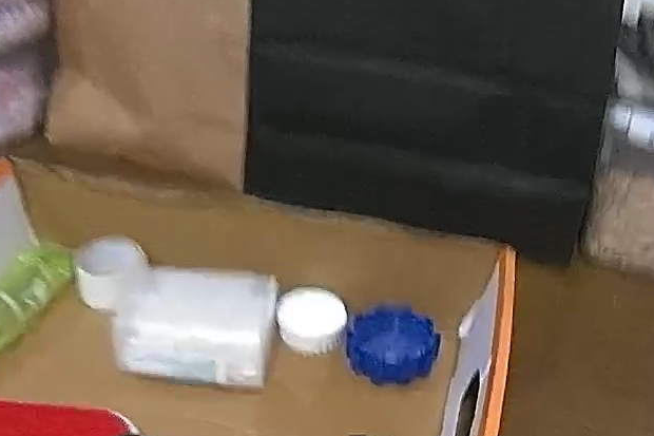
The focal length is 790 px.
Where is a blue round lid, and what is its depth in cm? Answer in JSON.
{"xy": [393, 343], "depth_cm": 43.5}
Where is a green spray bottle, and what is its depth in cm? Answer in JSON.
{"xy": [17, 299], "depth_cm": 46.1}
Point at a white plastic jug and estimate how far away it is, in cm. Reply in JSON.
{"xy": [202, 325], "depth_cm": 42.2}
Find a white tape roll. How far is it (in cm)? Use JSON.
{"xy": [112, 272], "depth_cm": 48.5}
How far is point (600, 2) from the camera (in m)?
0.431
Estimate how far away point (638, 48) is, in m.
0.459
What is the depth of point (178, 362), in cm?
42.3
